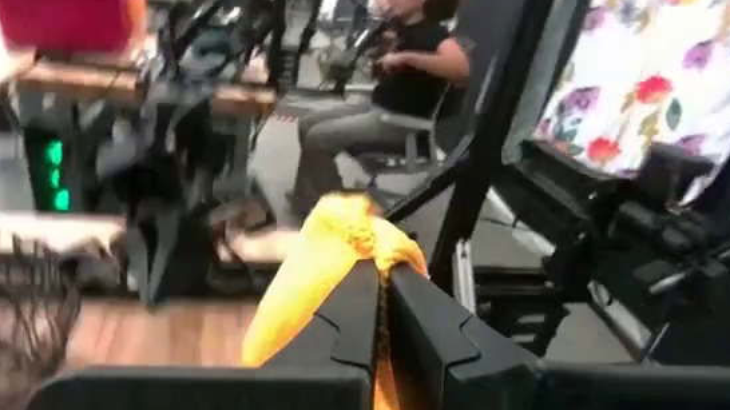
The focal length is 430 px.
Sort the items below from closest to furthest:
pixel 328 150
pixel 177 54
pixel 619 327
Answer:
pixel 177 54
pixel 619 327
pixel 328 150

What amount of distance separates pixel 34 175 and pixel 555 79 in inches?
111.55

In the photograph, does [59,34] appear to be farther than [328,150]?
No

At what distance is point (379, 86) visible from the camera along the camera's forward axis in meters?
2.324

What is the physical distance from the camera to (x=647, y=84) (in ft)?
7.080

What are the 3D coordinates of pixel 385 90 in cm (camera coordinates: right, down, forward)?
(10.7, -60.9, 230.8)

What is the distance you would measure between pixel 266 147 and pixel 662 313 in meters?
3.036

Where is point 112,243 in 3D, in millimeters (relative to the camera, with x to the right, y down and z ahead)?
(-206, 32, 342)

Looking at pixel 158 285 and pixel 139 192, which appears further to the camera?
pixel 139 192

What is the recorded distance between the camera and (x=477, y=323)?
7.3cm

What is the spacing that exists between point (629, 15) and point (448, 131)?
3.584 ft

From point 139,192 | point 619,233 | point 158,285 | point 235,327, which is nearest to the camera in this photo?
point 158,285

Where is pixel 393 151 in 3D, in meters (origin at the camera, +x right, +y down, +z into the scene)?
(0.156, -0.295, 2.410)

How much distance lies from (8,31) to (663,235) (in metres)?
2.037

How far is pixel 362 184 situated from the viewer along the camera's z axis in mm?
2708

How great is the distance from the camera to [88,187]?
184.8 cm

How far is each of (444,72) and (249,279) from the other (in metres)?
1.837

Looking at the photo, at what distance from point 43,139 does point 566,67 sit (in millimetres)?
2761

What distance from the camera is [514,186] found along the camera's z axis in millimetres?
840

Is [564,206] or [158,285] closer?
[158,285]

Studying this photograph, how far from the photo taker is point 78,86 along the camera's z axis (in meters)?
1.344

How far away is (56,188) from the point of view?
1867mm

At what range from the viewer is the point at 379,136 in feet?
7.714
